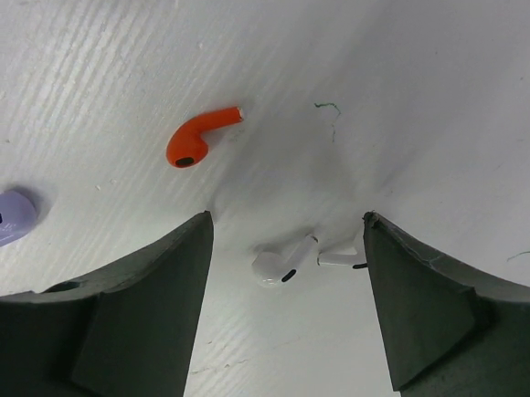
Would a 0.02 metres advance along the gripper axis move the fingertips beyond the level of the red earbud at column 187, row 148? Write 1 for yes and 0 for no. 1
Is the lilac earbud at column 16, row 210 to the right or left of the gripper in the image? left
Should a helper move the red earbud at column 187, row 148 left or right, as seen here, to put it in line with the gripper? right
